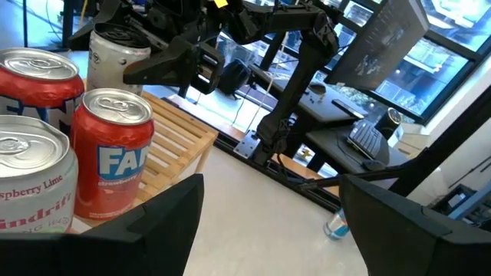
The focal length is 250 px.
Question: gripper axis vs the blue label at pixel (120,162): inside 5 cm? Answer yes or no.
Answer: No.

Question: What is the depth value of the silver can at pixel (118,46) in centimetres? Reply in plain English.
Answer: Approximately 23.0 cm.

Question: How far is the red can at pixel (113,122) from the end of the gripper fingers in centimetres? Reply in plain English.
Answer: My estimate: 14.6 cm.

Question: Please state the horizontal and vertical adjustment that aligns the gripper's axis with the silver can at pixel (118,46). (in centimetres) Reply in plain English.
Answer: Correction is 13.1 cm left and 6.0 cm up.

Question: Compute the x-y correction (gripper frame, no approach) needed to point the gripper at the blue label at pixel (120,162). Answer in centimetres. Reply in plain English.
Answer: Go 11.8 cm left and 3.3 cm down.

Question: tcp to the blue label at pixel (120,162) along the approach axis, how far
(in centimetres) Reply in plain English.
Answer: 9.3 cm.

